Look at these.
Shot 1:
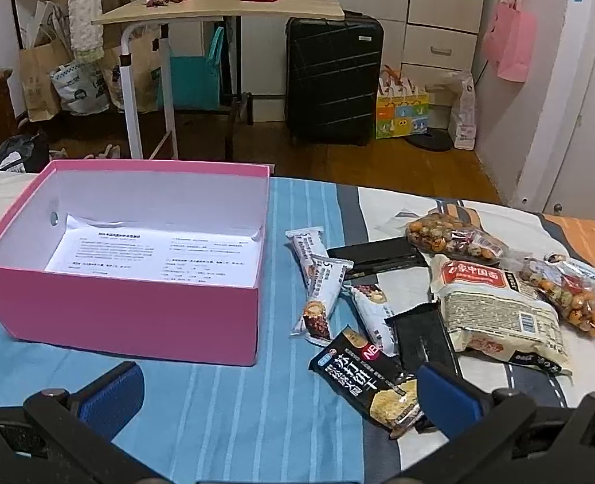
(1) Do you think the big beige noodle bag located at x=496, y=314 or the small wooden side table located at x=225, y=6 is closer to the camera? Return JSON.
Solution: {"result": "big beige noodle bag"}
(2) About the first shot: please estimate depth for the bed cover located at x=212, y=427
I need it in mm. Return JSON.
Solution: {"result_mm": 353}
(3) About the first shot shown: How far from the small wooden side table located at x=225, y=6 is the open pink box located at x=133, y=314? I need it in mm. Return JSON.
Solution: {"result_mm": 836}
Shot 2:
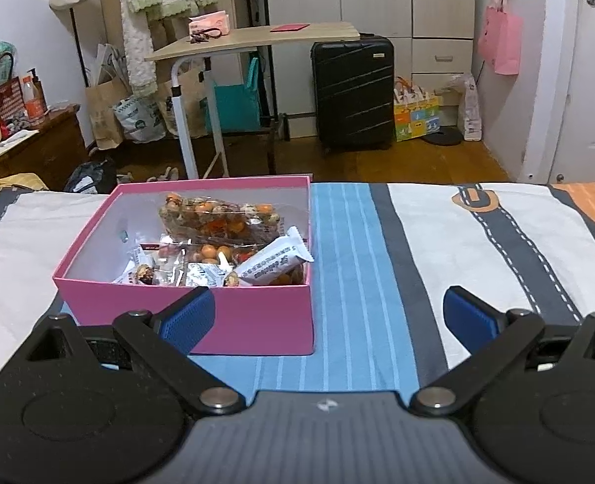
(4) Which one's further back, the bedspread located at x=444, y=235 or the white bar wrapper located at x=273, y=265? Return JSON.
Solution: {"result": "bedspread"}
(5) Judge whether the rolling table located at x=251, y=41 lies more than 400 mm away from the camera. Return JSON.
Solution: {"result": true}
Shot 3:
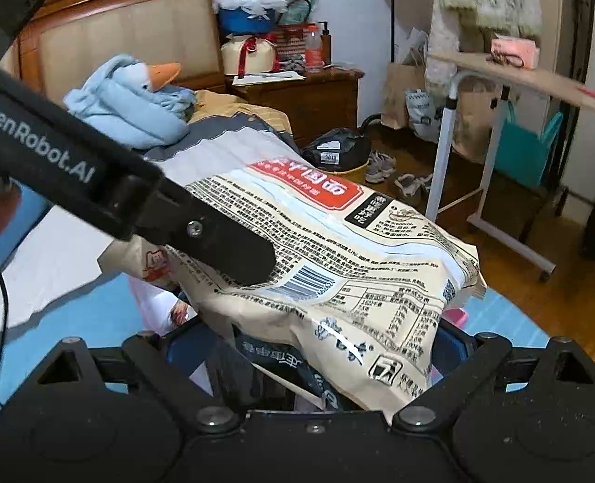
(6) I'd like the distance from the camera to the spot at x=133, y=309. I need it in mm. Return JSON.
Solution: {"result_mm": 407}
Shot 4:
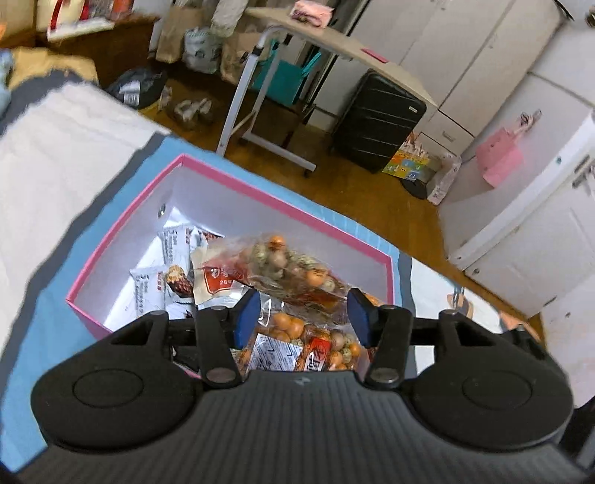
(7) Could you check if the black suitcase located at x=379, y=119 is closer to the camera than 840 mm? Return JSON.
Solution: {"result": false}
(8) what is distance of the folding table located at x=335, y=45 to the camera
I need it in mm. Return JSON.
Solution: {"result_mm": 615}
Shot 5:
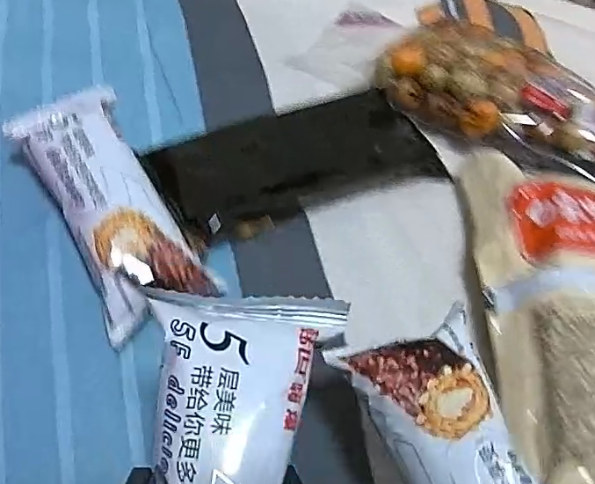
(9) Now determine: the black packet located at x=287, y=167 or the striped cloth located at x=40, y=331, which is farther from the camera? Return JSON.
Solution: {"result": "black packet"}
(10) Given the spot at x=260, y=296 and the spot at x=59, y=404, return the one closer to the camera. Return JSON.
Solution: {"result": "spot at x=59, y=404"}
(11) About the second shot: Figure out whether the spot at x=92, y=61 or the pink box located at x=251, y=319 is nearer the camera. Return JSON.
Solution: {"result": "pink box located at x=251, y=319"}
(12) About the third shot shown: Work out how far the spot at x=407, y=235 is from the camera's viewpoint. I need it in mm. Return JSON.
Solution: {"result_mm": 133}
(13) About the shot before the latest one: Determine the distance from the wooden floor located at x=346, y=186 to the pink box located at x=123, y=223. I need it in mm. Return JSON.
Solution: {"result_mm": 1271}
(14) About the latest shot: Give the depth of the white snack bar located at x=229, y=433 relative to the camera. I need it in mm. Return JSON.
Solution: {"result_mm": 124}
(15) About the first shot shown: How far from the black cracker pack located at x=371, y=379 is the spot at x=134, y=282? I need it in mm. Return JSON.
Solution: {"result_mm": 228}
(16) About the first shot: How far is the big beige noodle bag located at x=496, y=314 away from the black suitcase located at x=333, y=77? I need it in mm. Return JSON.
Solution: {"result_mm": 1349}
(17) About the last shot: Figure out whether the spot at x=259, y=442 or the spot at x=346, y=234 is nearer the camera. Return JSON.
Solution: {"result": "spot at x=259, y=442"}
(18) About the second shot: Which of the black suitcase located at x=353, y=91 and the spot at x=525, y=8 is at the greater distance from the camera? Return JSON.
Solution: {"result": "black suitcase located at x=353, y=91"}
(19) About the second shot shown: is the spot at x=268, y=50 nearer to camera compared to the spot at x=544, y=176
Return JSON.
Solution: {"result": false}
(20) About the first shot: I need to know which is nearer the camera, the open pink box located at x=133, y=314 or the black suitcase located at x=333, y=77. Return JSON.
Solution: {"result": "open pink box"}
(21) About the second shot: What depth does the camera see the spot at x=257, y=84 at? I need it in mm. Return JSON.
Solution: {"result_mm": 1674}
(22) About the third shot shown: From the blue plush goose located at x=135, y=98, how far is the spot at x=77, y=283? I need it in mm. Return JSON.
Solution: {"result_mm": 525}
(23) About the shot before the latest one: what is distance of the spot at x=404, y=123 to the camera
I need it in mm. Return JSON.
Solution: {"result_mm": 1309}
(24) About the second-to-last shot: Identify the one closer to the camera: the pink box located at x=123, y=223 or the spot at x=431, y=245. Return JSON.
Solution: {"result": "pink box located at x=123, y=223"}
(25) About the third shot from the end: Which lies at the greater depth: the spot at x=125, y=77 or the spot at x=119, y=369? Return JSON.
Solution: {"result": "spot at x=125, y=77"}
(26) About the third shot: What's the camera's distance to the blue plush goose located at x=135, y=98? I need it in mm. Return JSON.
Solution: {"result_mm": 754}
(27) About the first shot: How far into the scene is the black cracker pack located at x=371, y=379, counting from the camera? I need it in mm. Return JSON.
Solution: {"result_mm": 379}
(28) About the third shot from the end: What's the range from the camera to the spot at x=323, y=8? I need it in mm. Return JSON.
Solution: {"result_mm": 1279}
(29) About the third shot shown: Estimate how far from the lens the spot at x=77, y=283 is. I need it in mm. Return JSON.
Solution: {"result_mm": 451}
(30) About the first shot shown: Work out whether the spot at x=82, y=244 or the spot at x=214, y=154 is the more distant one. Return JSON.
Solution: {"result": "spot at x=214, y=154"}
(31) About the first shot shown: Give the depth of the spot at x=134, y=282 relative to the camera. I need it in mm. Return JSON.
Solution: {"result_mm": 334}
